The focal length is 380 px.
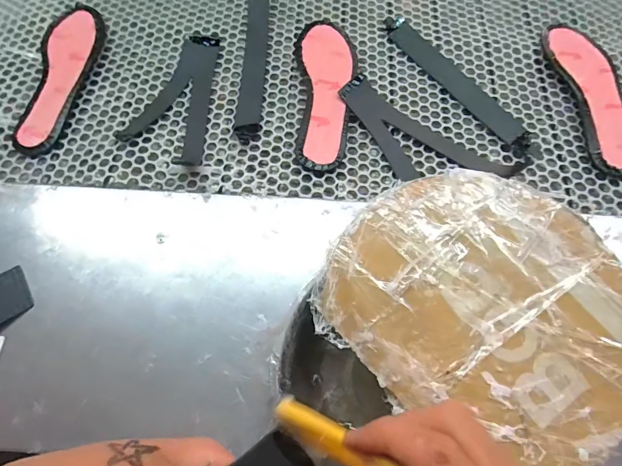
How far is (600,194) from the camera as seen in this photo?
1.372 ft

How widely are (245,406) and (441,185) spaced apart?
0.817 feet

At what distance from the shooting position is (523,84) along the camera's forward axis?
1.592 feet

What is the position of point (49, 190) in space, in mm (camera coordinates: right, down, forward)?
(-276, -45, 396)

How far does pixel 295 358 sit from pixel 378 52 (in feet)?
1.366

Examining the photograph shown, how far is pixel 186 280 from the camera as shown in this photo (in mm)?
359

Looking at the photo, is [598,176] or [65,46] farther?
[65,46]

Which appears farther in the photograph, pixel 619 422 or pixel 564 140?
pixel 564 140

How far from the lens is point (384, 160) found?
44.0cm

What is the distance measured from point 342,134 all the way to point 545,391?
0.316 metres

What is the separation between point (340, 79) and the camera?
0.471 m

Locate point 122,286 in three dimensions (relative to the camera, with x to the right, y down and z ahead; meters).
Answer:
(-0.181, 0.051, 0.359)

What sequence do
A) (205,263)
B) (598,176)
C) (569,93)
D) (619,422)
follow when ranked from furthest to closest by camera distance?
(569,93) → (598,176) → (205,263) → (619,422)

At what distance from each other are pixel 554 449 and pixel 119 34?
65.0 cm

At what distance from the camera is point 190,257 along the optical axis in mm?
367

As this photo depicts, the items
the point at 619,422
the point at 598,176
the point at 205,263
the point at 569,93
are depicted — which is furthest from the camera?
the point at 569,93

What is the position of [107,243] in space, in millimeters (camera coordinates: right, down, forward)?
(-202, 10, 371)

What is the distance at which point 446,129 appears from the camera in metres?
0.457

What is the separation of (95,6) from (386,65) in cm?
42.7

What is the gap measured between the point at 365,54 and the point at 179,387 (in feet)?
1.500

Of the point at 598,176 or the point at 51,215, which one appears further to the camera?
the point at 598,176

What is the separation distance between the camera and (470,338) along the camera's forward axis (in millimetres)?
269

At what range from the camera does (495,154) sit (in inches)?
17.30
